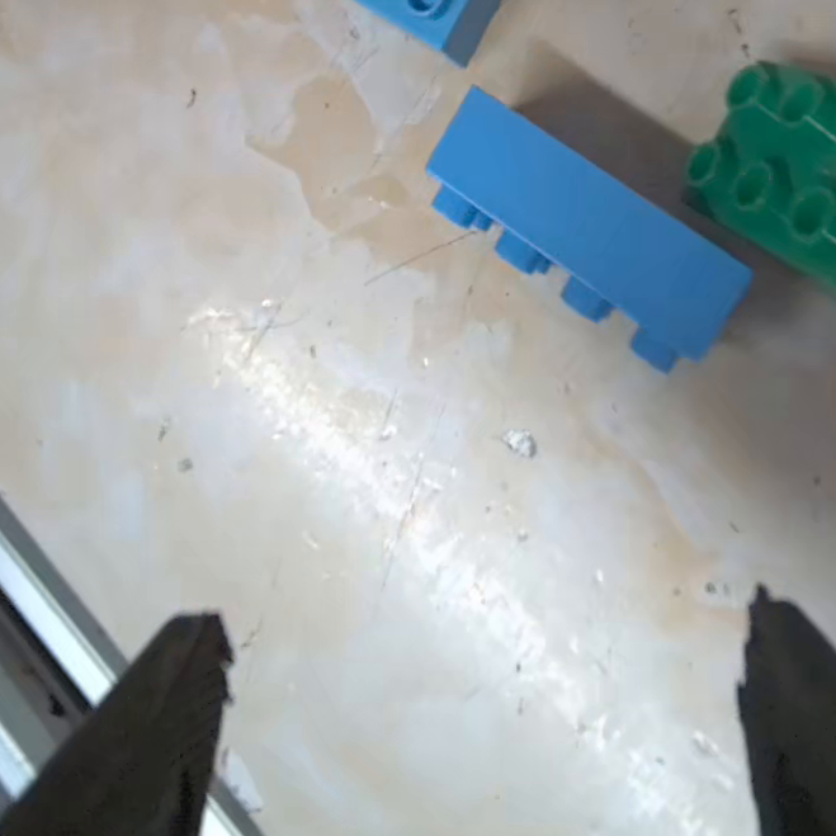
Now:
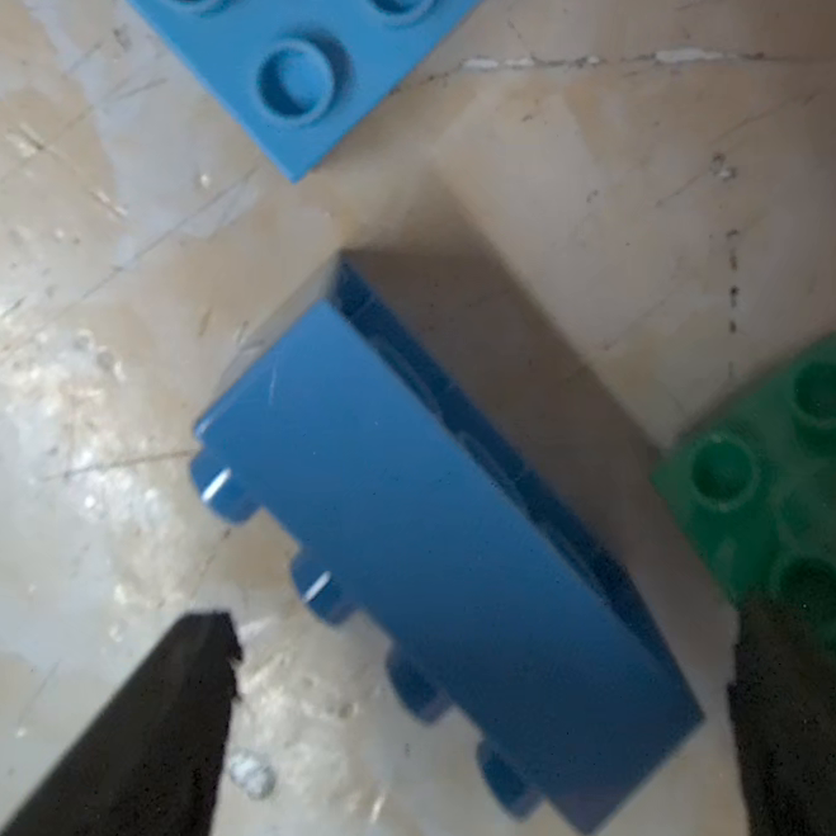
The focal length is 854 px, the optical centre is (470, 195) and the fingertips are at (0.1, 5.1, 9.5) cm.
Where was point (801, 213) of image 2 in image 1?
out of view
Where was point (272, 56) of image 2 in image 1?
out of view
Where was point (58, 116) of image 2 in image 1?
[334, 85]
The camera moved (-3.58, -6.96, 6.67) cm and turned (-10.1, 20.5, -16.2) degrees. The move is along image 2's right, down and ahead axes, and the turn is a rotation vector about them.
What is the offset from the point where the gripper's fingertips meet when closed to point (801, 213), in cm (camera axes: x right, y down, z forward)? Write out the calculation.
Same point in image 1: out of view, so can't triangulate
Depth by eye ≈ 12.8 cm
Right of the camera = (x − centre x) × depth / focal length = (801 − 470) × 12.8 / 854 = 5.0 cm
Down from the camera = (y − centre y) × depth / focal length = (213 − 195) × 12.8 / 854 = 0.3 cm
Offset = (right, down, depth) − fingertips = (5.0, 0.3, 12.8) − (0.1, 5.1, 9.5) = (4.9, -4.8, 3.3) cm
Would the fingertips close on that exact spot? no
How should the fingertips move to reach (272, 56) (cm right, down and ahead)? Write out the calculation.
Same point in image 1: out of view, so can't triangulate
Depth by eye ≈ 9.7 cm
Right of the camera = (x − centre x) × depth / focal length = (272 − 470) × 9.7 / 854 = -2.2 cm
Down from the camera = (y − centre y) × depth / focal length = (56 − 195) × 9.7 / 854 = -1.6 cm
Offset = (right, down, depth) − fingertips = (-2.2, -1.6, 9.7) − (0.1, 5.1, 9.5) = (-2.3, -6.7, 0.2) cm
Would the fingertips close on that exact spot? no
